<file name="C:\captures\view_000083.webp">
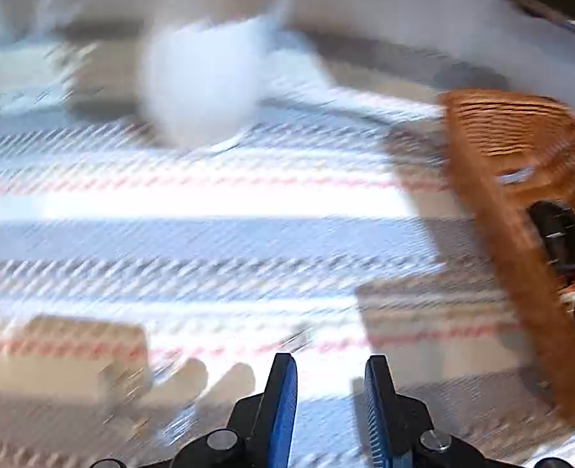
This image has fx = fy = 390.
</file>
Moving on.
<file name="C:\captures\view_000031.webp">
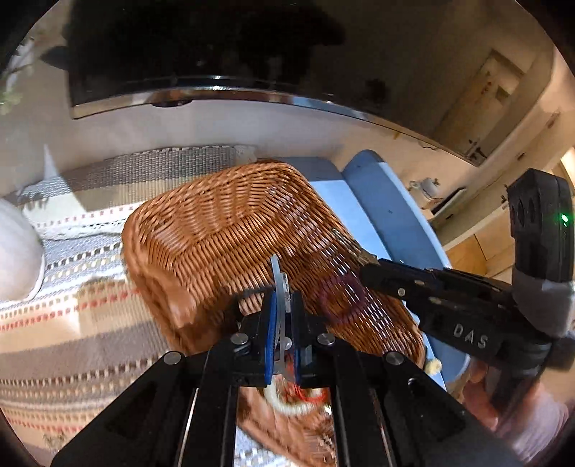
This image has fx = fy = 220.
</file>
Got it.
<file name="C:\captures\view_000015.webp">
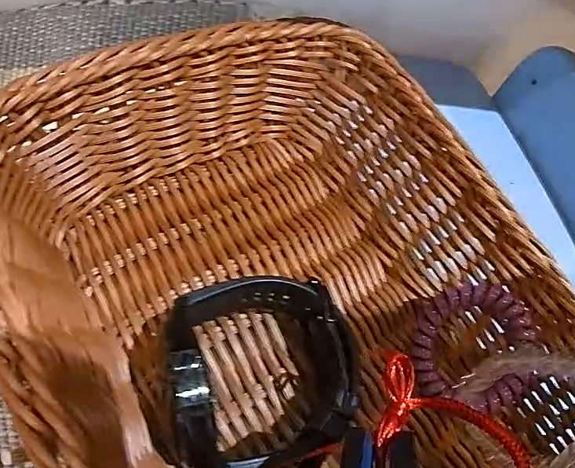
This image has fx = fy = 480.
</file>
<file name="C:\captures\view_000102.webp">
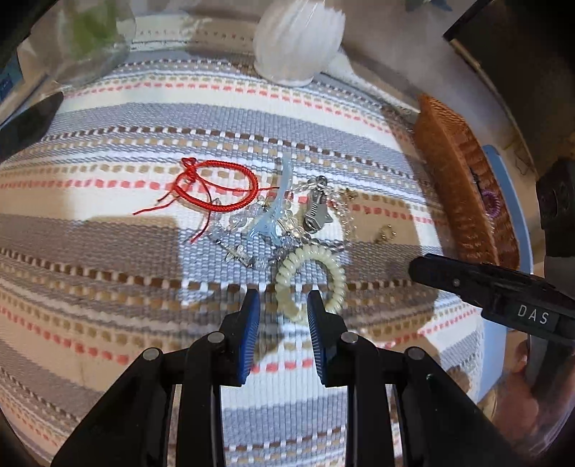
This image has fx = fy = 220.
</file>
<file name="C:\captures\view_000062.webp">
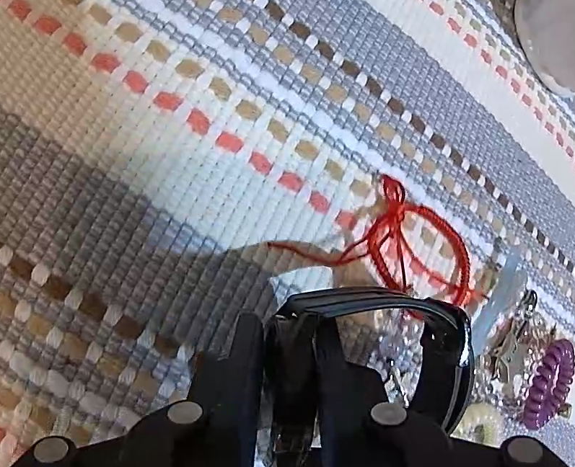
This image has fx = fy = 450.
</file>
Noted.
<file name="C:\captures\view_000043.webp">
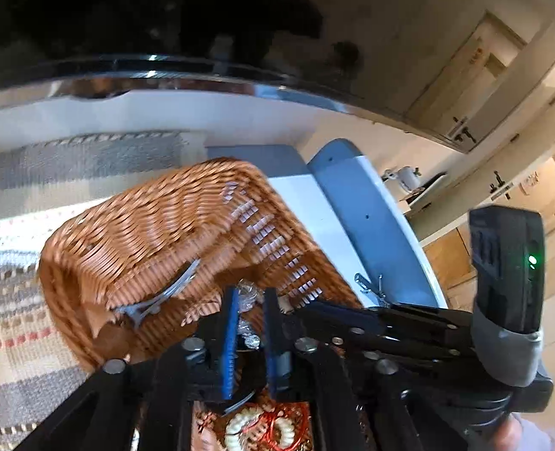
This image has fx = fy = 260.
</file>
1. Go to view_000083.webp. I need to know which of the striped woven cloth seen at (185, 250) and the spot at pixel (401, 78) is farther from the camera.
The spot at pixel (401, 78).
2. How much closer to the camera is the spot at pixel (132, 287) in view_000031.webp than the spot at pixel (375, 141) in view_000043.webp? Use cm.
34.6 cm.
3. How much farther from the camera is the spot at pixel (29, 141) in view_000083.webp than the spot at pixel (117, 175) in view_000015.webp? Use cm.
8.2 cm.
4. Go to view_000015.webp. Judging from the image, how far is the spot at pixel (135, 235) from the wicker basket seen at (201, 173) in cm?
4.3 cm.
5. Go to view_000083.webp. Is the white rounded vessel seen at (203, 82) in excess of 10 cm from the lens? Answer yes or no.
Yes.
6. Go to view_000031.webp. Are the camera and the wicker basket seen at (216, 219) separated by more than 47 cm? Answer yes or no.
No.
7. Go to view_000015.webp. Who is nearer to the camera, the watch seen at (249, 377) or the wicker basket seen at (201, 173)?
The watch.
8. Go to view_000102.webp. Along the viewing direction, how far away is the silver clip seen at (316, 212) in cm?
16.9 cm.
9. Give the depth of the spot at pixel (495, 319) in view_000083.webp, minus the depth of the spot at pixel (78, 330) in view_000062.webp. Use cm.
13.2 cm.
